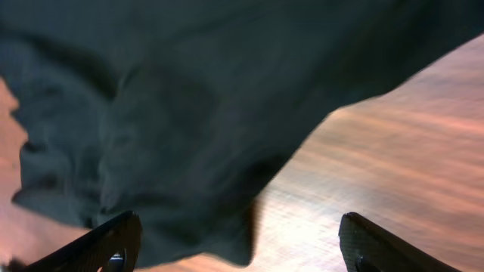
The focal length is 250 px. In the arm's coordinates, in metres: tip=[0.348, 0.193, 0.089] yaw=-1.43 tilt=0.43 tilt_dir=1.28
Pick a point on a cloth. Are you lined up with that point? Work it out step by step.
Cloth: pixel (177, 91)
Where the gripper would land: (291, 152)
Offset right in the image ≈ -0.098 m
Offset up in the image ≈ 0.041 m
Image right, in the arm's axes = (cos(yaw), sin(yaw)) = (cos(-1.43), sin(-1.43)) = (0.140, -0.990)
Image up, in the arm's axes = (-sin(yaw), cos(yaw)) = (0.990, 0.140)
Move = offset right * image right + offset up * image up = -0.098 * (0.140, -0.990) + 0.041 * (0.990, 0.140) = (0.027, 0.103) m
Target = tip + move = (0.348, 0.193) + (0.027, 0.103) = (0.375, 0.296) m
Length of the move = sqrt(0.027^2 + 0.103^2) = 0.106 m
Lined up (within 0.02 m)? 0.106 >= 0.02, so no
